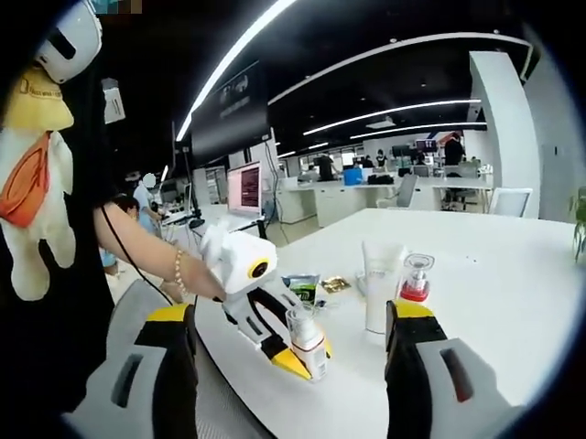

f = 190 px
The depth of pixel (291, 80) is 8.9 ft.
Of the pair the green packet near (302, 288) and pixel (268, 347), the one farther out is the green packet near (302, 288).
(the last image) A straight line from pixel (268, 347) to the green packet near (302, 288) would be 1.0 ft long.
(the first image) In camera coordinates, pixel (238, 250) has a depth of 0.6 ft.
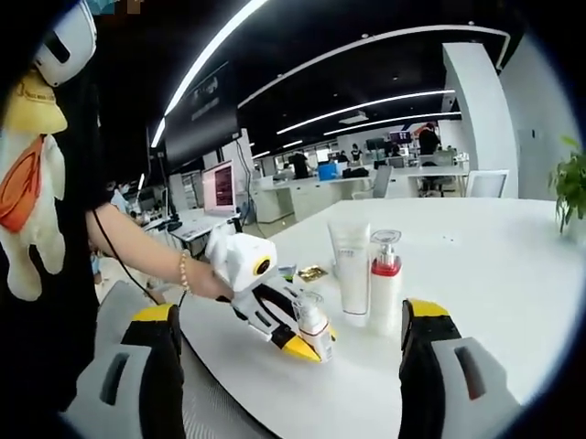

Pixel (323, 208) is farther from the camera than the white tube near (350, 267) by 9.0 ft.
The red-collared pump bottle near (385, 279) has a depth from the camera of 0.7 ft.
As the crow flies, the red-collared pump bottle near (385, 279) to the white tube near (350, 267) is 0.2 ft.
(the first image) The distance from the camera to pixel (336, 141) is 17.3 ft.
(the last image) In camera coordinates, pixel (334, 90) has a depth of 11.2 ft.
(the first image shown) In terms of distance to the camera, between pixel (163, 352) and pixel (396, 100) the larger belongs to pixel (396, 100).
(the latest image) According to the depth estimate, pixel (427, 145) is 10.3 ft from the camera.
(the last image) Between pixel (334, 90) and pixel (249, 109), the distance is 6.5 ft.
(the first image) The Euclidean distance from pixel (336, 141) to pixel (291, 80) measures 9.5 ft.
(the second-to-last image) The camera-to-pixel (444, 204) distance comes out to 8.9 ft.
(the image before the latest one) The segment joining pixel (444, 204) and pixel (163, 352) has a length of 12.9 ft.
